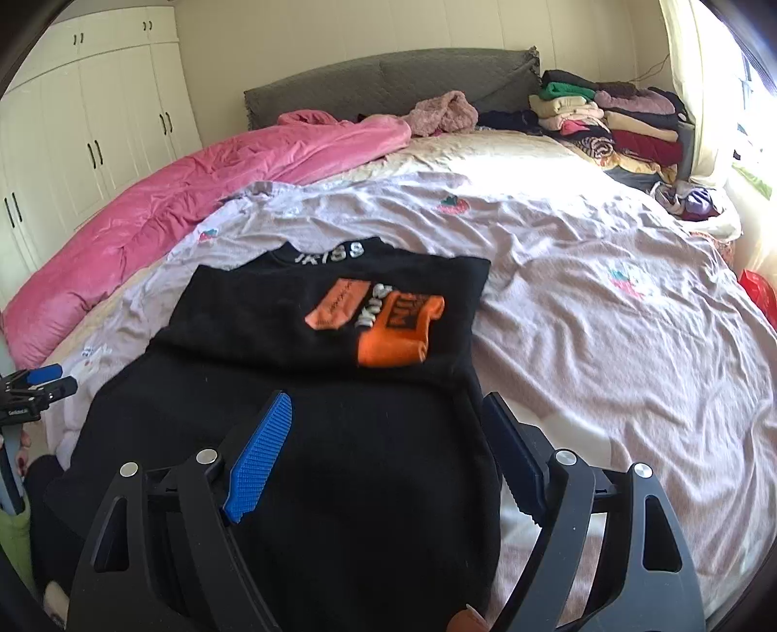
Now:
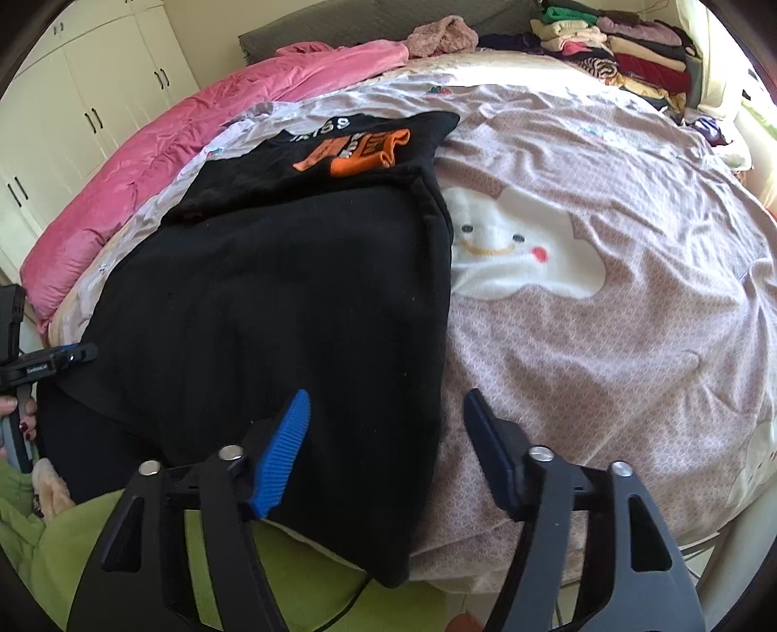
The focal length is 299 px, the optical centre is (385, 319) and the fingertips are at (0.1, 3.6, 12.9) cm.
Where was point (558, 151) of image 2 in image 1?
[596, 325]
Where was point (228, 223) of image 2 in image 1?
[231, 387]
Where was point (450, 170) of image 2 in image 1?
[492, 367]
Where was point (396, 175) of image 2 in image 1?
[436, 379]
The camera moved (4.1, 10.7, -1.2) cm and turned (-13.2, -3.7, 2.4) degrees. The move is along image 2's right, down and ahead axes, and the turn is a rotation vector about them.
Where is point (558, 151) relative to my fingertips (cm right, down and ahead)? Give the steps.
In image 1: (596, 325)
Lens distortion: too large to triangulate
Estimated depth ≈ 21.6 cm
Right of the camera ≈ 16.4 cm
Down from the camera ≈ -15.9 cm
Offset = (right, down, depth) - fingertips = (16.4, -15.9, 21.6) - (0.1, 3.6, 12.9) = (16.3, -19.5, 8.7) cm
Between the fingers? no
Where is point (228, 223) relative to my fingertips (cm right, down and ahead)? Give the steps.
In image 1: (231, 387)
Lens distortion: too large to triangulate
Estimated depth ≈ 25.4 cm
Right of the camera ≈ -15.4 cm
Down from the camera ≈ -9.4 cm
Offset = (right, down, depth) - fingertips = (-15.4, -9.4, 25.4) - (0.1, 3.6, 12.9) = (-15.5, -13.0, 12.5) cm
Between the fingers? no
